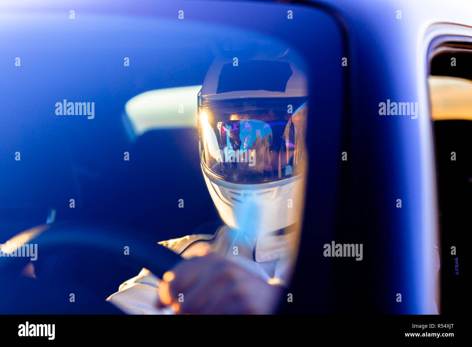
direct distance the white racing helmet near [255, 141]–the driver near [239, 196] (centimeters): 9
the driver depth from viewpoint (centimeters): 56
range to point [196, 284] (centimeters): 56
